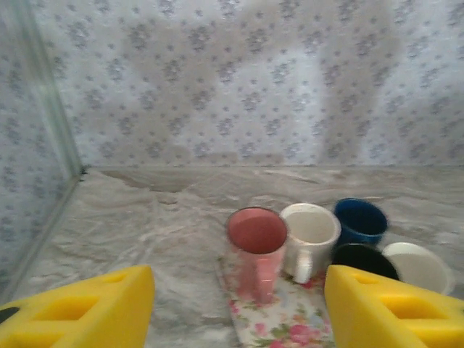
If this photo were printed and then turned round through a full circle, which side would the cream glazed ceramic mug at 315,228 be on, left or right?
right
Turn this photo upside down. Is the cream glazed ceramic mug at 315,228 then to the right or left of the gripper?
left
